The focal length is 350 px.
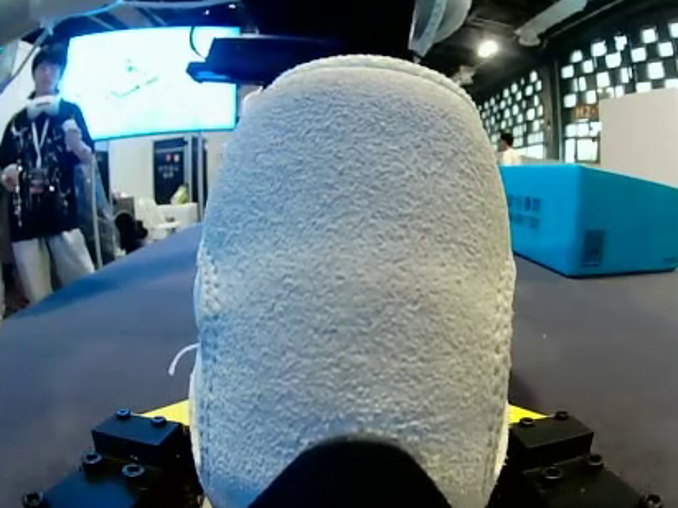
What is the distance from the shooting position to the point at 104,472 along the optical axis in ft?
0.176

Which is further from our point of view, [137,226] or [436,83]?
[137,226]

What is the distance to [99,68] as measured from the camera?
4.544 ft

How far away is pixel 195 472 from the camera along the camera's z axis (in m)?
0.076

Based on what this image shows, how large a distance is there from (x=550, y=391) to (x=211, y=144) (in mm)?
4562

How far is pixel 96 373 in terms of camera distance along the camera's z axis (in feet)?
0.556

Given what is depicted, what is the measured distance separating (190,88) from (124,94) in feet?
1.260

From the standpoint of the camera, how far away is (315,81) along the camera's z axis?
6.6cm

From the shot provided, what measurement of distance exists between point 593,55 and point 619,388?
681.9 cm

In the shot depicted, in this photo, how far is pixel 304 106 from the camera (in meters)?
0.065

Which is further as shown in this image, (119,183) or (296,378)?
(119,183)

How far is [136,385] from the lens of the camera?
0.164 m

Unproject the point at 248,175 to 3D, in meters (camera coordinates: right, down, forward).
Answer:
(-0.017, -0.015, 0.063)

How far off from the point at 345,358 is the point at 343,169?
3.3 centimetres

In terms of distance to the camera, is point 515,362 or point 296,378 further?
point 515,362

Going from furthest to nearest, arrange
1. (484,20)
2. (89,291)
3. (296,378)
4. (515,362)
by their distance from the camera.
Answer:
(484,20) → (89,291) → (515,362) → (296,378)

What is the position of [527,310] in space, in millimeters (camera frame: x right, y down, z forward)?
(166, 49, 273)

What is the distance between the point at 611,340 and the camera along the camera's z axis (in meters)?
0.201

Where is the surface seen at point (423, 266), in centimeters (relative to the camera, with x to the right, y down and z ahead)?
(1.4, 0.2, 5.7)

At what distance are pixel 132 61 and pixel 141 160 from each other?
2.777 m

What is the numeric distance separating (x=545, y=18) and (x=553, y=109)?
1790mm

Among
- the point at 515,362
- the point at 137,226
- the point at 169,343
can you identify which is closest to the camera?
the point at 515,362

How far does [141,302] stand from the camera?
297 mm
